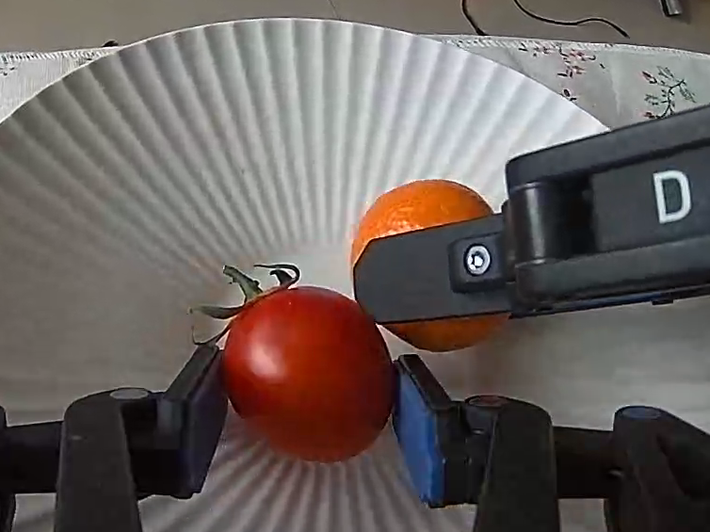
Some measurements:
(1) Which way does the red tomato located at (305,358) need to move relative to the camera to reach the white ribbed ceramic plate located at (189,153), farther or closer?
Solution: farther
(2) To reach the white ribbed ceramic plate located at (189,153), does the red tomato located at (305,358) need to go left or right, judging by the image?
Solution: left
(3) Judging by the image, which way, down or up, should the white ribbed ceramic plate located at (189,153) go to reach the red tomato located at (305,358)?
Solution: down
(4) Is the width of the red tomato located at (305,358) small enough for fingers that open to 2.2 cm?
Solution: no
